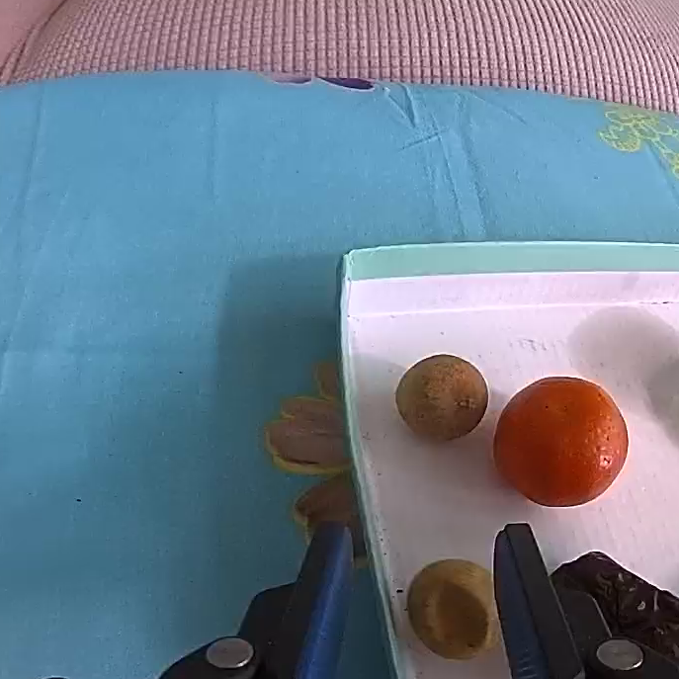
Question: Compared with the tray at (678, 327), is the small round brown fruit at (442, 398) on the right or the left in the picture? Format: JSON
Answer: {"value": "left"}

Question: Would the small round brown fruit at (442, 398) be too wide to fit between fingers spread 5 centimeters apart? Format: JSON
Answer: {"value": false}

